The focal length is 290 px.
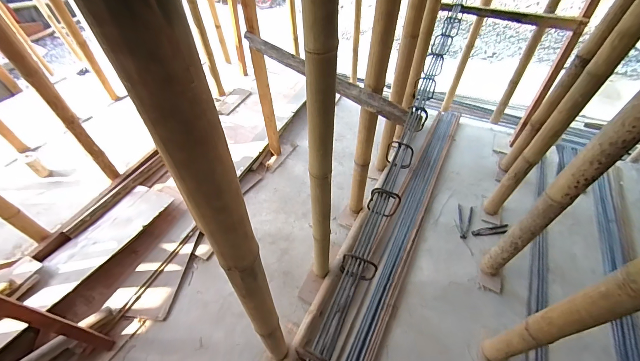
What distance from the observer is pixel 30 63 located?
4.877 ft

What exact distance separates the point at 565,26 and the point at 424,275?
1467 mm

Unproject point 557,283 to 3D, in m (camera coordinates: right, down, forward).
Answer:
(1.177, 0.508, 1.464)

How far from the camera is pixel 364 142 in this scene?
53.48 inches

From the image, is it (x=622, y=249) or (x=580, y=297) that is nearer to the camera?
(x=580, y=297)

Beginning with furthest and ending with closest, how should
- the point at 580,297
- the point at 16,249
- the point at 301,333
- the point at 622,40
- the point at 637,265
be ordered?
the point at 16,249 → the point at 301,333 → the point at 622,40 → the point at 580,297 → the point at 637,265

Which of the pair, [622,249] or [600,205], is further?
[600,205]

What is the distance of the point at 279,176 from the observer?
207.1cm

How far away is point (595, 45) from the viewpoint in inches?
47.88

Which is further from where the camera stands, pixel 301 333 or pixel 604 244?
pixel 604 244

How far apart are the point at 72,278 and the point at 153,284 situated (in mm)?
415

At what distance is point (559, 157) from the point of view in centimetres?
198.9

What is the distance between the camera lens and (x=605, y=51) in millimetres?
1020

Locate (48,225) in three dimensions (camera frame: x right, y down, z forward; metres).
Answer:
(-1.904, 0.312, 2.068)

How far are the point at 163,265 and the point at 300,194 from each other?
2.928ft

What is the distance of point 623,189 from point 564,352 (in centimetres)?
113.5

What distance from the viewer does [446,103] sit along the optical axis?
104.65 inches

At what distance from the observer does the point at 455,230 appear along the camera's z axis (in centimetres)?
171.7

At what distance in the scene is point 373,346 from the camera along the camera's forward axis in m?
1.355

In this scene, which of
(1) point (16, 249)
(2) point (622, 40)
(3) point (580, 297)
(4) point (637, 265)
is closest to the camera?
(4) point (637, 265)

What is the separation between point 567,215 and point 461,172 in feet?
2.002

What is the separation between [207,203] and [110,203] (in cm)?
209.4

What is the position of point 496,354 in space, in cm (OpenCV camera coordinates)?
(72.6, 71.6, 121.5)
